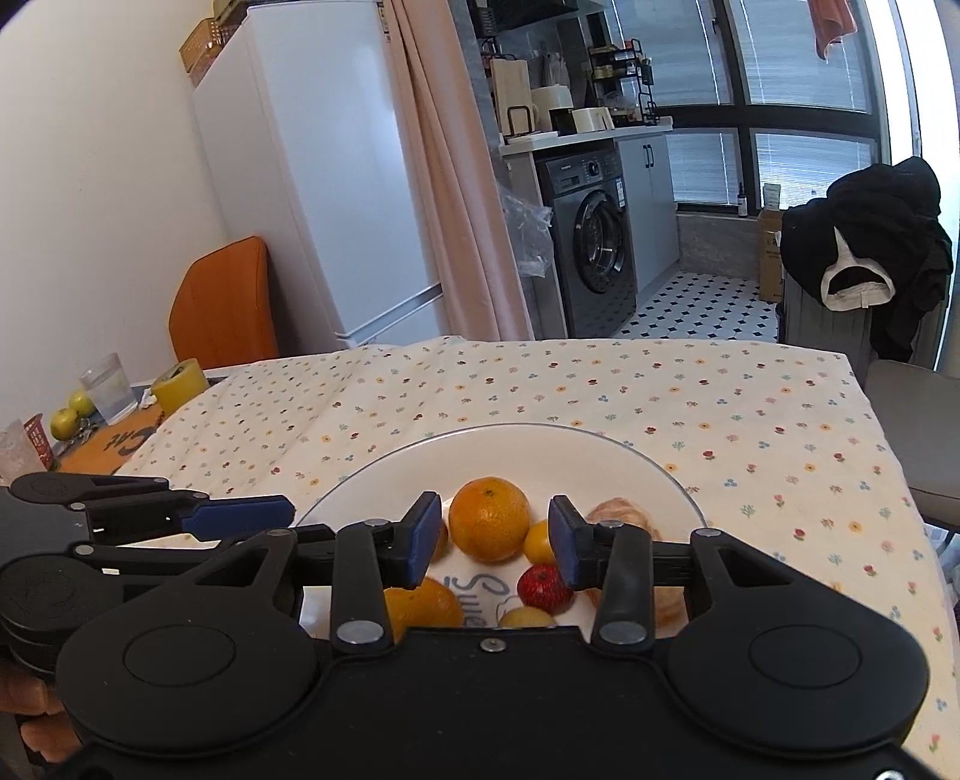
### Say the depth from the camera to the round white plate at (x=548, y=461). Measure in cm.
Roughly 23.5 centimeters.

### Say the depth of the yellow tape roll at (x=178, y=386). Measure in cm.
Roughly 47.6 centimeters.

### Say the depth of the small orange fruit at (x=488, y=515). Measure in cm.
Roughly 20.4 centimeters.

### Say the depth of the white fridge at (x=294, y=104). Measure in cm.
Roughly 75.6 centimeters.

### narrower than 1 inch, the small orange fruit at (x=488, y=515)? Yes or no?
No.

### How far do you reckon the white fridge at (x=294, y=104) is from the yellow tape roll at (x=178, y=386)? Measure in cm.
Roughly 68.6 centimeters.

